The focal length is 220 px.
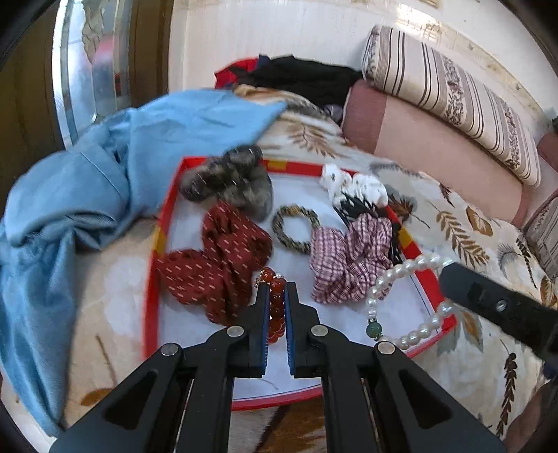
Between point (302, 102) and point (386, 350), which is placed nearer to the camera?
point (386, 350)

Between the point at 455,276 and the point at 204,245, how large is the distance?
0.541 feet

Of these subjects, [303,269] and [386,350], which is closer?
[386,350]

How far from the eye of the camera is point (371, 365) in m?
0.062

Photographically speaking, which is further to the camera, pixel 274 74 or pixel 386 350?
pixel 274 74

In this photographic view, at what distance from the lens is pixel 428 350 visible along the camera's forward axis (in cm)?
15.1

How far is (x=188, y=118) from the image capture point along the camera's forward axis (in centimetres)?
40.4

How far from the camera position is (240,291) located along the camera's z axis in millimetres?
145

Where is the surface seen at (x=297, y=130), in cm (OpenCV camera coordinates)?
(4.4, -23.2, 44.4)

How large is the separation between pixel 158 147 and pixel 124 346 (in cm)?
28.1

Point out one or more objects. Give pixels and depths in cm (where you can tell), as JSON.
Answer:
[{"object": "white scrunchie", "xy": [352, 185], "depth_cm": 26.1}, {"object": "braided hair ring", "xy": [296, 227]}, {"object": "red bead bracelet", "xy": [276, 303]}, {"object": "pink checked scrunchie", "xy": [349, 258], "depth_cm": 17.4}, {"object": "blue cloth", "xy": [87, 195]}, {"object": "pearl bracelet", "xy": [380, 289]}]

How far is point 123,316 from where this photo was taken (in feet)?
0.430

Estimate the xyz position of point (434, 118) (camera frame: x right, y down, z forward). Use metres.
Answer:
(0.437, -0.320, 0.413)

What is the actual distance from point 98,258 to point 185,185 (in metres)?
0.119

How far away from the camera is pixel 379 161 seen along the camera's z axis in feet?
1.484

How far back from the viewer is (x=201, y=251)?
0.547ft

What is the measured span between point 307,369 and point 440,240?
336 mm

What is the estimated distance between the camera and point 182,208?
215mm
